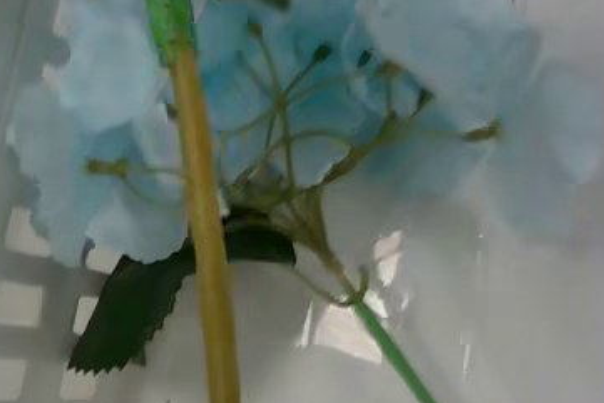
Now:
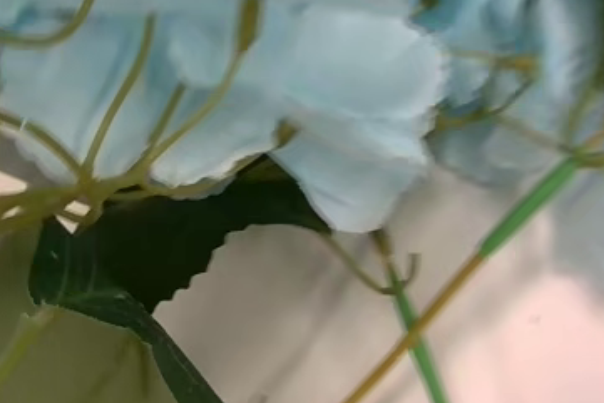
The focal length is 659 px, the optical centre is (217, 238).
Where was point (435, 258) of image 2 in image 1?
[385, 269]
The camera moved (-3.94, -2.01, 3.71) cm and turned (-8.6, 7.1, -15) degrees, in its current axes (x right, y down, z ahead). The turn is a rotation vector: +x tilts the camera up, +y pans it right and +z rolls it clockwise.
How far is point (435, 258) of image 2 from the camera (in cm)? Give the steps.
Same point in image 1: (385, 269)
Lens distortion: small
With the camera's turn undone = (385, 269) rotated by (8.6, -7.1, 15) degrees = (300, 202)
Disparity in x = 300 - 435 = -135 px
Pixels from centre = 300 - 217 = 83 px
Depth = (focal length * move right - pixels from centre * move ahead) / disparity = (659 * (-3.94) - 83 * 3.71) / (-135) = (-2596.46 - 307.93) / (-135) = -2904.39 / (-135) = 21.5 cm
